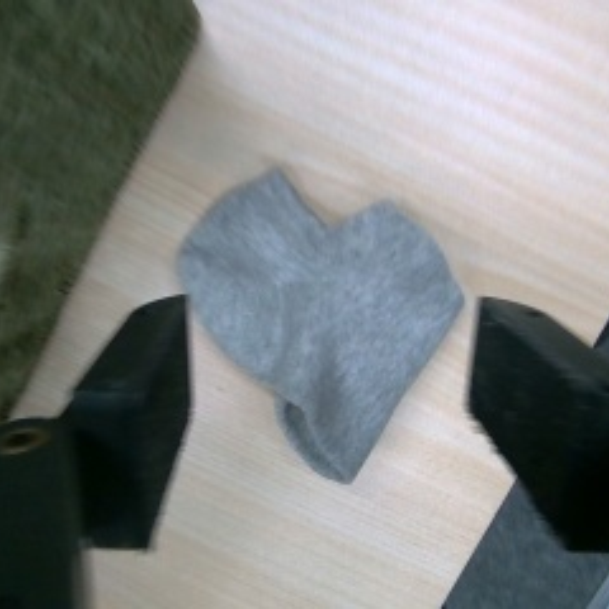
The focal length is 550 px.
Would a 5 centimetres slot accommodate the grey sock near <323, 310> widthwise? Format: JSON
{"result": false}
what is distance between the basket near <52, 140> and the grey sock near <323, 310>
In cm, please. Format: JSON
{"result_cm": 11.1}
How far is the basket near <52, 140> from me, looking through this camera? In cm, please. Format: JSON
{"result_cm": 13.8}
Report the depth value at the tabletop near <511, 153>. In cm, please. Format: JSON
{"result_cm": 20.5}
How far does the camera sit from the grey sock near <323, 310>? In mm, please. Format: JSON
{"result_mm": 208}
